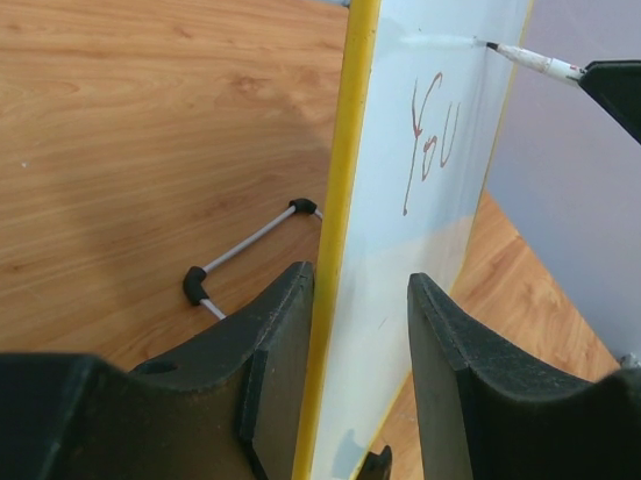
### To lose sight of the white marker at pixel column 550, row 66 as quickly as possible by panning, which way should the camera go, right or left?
left

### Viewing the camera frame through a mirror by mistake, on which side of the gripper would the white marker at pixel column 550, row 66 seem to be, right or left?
left

